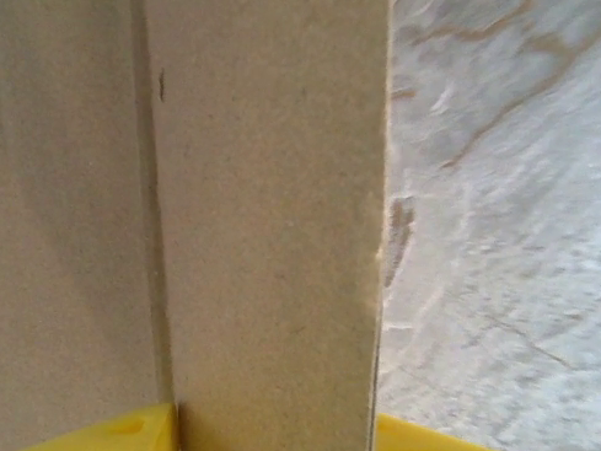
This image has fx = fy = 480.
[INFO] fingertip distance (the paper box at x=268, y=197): 1.9 in
